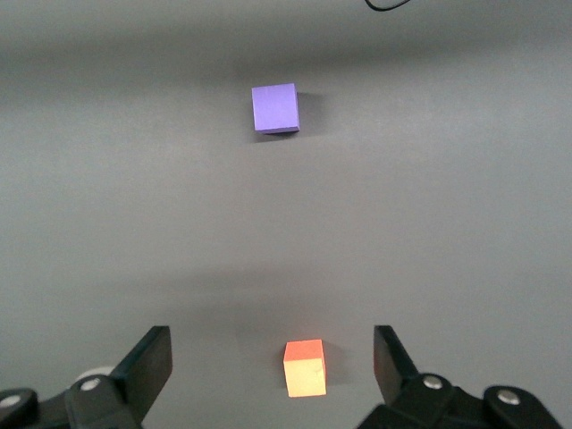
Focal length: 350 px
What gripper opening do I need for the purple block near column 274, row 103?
about 6.2 cm
